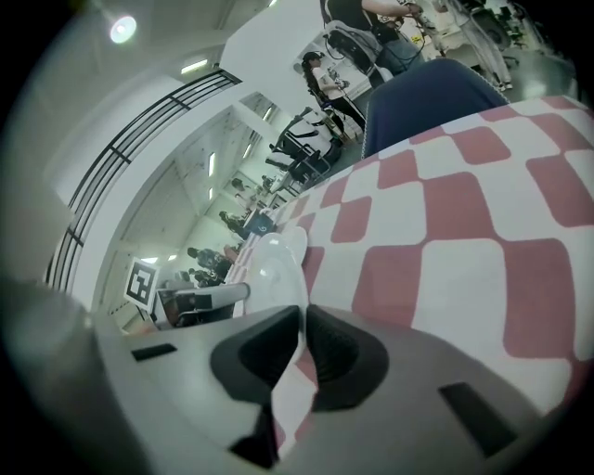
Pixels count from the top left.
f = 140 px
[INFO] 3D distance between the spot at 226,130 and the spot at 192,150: 1.3 m
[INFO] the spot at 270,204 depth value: 2.5 m
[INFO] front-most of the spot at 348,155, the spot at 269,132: the spot at 348,155
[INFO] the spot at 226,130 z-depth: 3.0 m
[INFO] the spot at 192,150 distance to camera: 2.3 m
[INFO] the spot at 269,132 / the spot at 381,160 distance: 3.3 m
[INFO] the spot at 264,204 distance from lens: 2.5 m
